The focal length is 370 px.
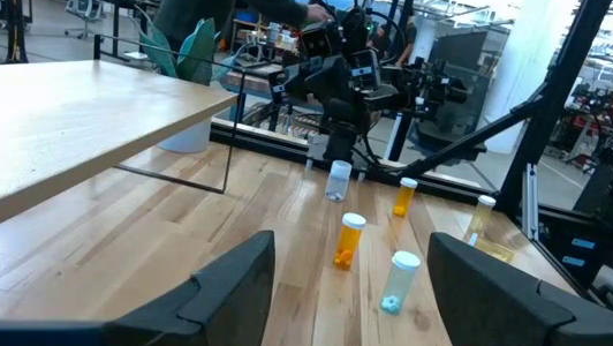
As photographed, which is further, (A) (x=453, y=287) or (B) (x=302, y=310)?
(B) (x=302, y=310)

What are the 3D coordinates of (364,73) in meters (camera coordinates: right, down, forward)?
(0.091, -0.154, 0.580)

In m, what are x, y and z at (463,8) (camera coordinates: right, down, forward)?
(1.530, -1.593, 3.578)

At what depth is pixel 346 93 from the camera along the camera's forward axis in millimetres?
584

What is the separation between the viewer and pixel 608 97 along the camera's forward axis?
3.68 meters

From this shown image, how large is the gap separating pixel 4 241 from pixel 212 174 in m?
0.29

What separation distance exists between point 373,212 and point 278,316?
12.08 inches

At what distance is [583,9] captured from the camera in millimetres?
612

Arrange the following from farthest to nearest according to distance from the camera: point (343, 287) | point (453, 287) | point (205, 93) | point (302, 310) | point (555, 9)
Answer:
point (555, 9), point (205, 93), point (343, 287), point (302, 310), point (453, 287)

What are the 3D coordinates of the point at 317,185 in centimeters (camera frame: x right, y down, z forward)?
(2.1, 2.2, 67.5)

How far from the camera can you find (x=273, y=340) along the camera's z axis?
12.41 inches

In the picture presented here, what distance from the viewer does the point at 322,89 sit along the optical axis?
1.905 feet

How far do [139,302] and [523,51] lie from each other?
409.3 cm

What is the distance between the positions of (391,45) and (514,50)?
142.22 inches

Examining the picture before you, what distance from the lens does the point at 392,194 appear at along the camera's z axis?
2.334ft

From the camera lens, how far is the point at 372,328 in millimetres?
353

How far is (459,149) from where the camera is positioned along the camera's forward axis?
2.376ft

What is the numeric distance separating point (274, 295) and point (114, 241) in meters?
0.18

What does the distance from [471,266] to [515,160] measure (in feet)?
2.45

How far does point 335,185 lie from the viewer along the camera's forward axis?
0.62 m

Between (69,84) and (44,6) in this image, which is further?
(44,6)

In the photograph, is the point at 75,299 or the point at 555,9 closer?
the point at 75,299

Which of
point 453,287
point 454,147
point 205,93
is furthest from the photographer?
point 454,147
